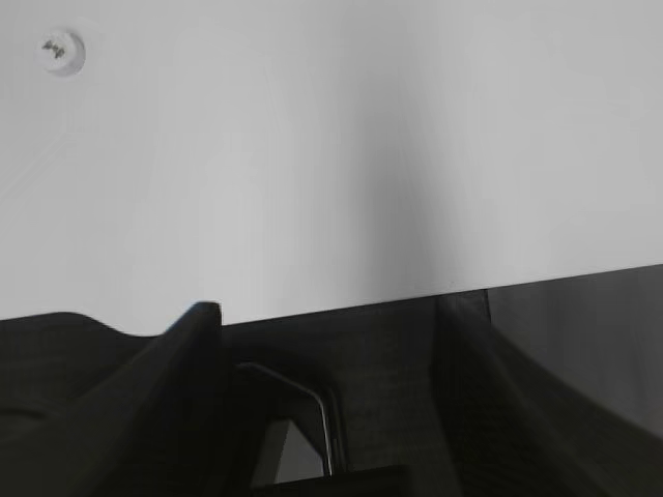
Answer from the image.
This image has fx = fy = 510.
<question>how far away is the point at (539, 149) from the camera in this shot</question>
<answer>approx. 0.332 metres</answer>
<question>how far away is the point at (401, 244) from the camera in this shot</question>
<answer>approx. 0.334 metres</answer>
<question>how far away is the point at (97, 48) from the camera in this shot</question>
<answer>approx. 0.337 metres</answer>
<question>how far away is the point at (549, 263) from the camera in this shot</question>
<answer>approx. 0.331 metres</answer>
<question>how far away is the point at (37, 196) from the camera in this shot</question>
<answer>approx. 0.338 metres</answer>
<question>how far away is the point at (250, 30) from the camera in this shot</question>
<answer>approx. 0.335 metres</answer>
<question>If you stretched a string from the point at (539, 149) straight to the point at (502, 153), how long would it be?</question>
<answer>approx. 0.023 metres</answer>
